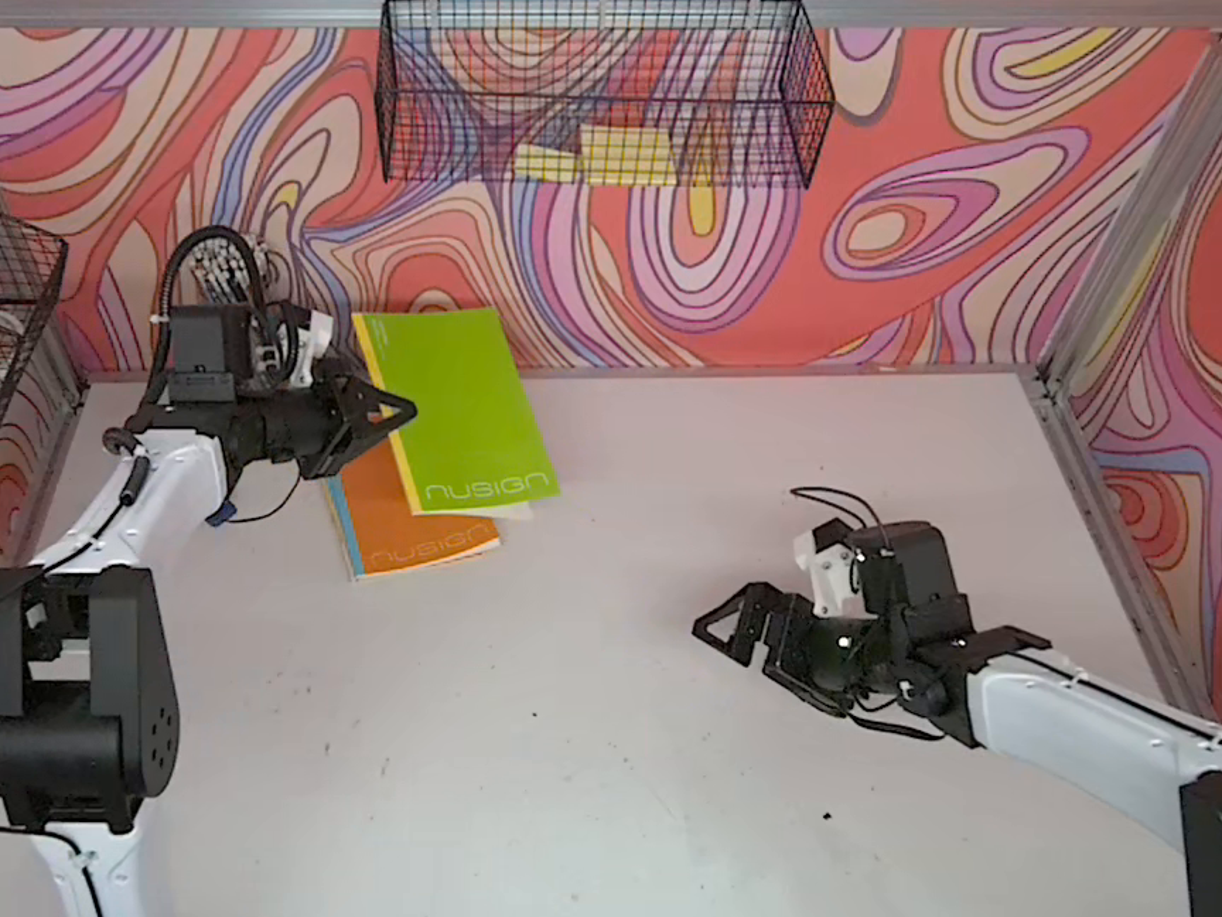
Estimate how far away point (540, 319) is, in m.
1.212
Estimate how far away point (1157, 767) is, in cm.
51.2
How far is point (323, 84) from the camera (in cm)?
98.8
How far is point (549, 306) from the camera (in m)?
1.192
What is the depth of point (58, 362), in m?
1.208
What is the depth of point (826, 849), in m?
0.878
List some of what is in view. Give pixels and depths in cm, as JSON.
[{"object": "yellow sticky notes", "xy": [639, 157], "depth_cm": 83.8}]
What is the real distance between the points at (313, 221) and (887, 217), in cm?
61.3
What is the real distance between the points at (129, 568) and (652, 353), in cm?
80.3
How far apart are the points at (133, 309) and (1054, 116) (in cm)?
99.1
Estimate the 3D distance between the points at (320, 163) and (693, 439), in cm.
50.1
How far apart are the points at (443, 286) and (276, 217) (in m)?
0.195
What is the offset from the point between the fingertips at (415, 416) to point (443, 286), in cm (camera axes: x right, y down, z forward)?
0.7, -16.0, 24.7
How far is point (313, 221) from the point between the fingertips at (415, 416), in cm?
30.5
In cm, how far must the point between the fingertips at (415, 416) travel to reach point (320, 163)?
31.6
